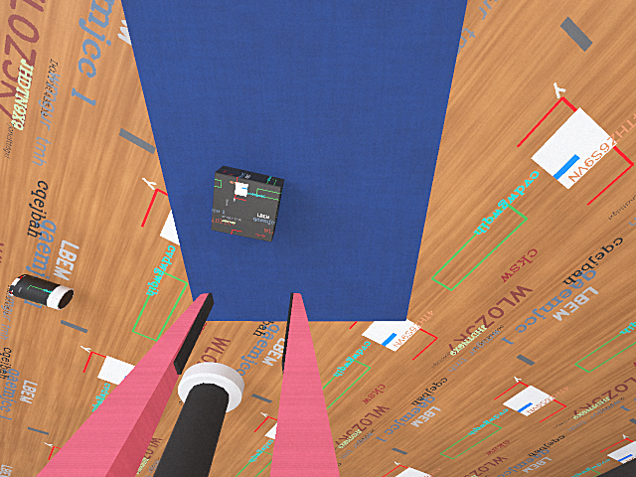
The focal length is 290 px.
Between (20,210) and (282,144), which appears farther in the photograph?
(20,210)

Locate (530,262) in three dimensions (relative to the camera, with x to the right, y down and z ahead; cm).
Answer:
(24.6, 2.8, 33.6)

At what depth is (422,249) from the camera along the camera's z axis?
0.328 meters

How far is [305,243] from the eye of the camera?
1.060ft

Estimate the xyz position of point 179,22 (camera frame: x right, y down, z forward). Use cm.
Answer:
(-11.0, -17.2, 23.1)

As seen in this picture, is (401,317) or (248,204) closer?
(248,204)

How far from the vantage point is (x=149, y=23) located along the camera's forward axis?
23.1 cm

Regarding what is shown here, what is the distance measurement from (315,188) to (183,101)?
141mm

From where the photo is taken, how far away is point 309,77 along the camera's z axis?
249 mm

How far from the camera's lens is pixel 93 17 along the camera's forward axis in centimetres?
23.0

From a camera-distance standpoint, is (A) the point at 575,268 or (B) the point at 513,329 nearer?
(A) the point at 575,268

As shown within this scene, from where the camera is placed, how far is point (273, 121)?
265mm

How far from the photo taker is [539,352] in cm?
40.3

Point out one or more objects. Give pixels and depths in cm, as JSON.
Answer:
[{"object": "battery", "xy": [41, 291], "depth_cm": 32.6}, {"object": "box", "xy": [245, 203], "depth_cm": 27.2}]

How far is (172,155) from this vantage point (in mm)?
279

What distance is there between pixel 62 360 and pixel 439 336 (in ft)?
1.719

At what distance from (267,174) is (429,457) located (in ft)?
1.892

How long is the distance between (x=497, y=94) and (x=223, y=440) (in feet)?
2.042
